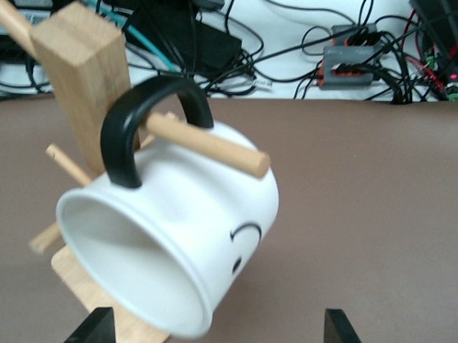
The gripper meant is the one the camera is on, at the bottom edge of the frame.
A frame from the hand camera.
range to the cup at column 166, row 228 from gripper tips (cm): 6
